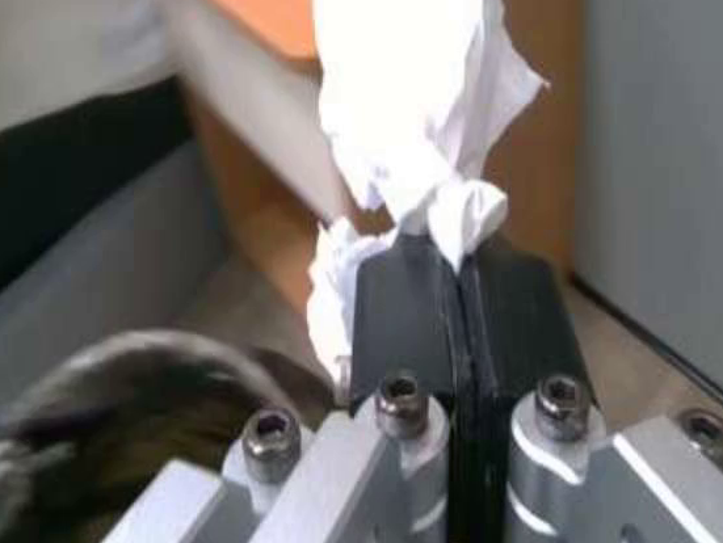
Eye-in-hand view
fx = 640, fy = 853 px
The white tissue wad at pixel (419, 75) vs the point at (709, 108), which is nearer the lens? white tissue wad at pixel (419, 75)
The point at (579, 211) vs the point at (553, 437), which is nearer the lens? point at (553, 437)
The point at (465, 205) vs the point at (689, 59), which is nearer the lens? point at (465, 205)
The point at (656, 47) vs the point at (570, 411), which is nearer the lens? point at (570, 411)
Estimate the distance that separates the point at (656, 47) and the white tissue wad at pixel (419, 75). Give it in inches. 23.6
